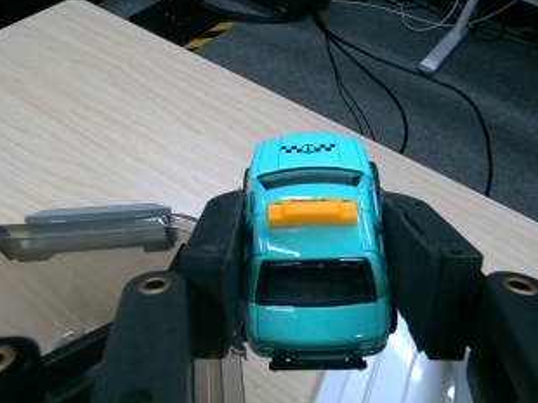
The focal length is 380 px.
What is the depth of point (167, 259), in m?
0.248
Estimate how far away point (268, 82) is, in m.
1.472
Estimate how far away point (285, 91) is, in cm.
145.3
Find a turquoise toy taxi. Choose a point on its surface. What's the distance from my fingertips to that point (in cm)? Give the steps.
Where the fingertips would meet: pixel (310, 217), depth ≈ 11.2 cm
Turquoise toy taxi: pixel (313, 249), depth ≈ 8.7 cm
Ahead = object depth − fingertip depth = 8.7 − 11.2 = -2.5 cm
Right of the fingertips ≈ -0.1 cm
Down from the fingertips ≈ 0.6 cm
Straight-line distance = √(ahead² + right² + down²) = √((-2.5)² + (-0.1)² + 0.6²) = 2.6 cm
